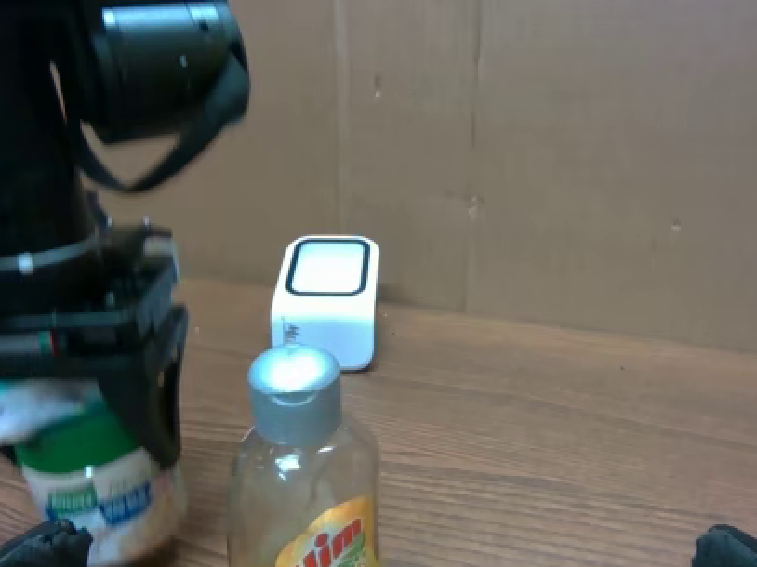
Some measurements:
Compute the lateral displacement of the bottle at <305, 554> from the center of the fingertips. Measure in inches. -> left: 1.4
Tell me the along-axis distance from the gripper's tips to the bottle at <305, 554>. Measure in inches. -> 3.7
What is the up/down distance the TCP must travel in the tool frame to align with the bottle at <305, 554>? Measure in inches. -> down: 3.7
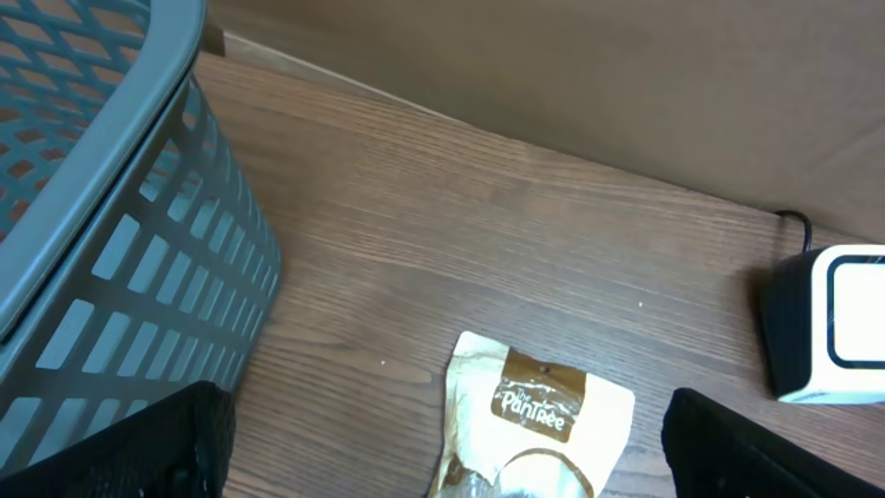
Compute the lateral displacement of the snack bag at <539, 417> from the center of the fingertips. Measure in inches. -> right: 3.0
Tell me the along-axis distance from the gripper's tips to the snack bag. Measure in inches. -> 7.5
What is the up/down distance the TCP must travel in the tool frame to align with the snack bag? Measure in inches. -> down: 8.0
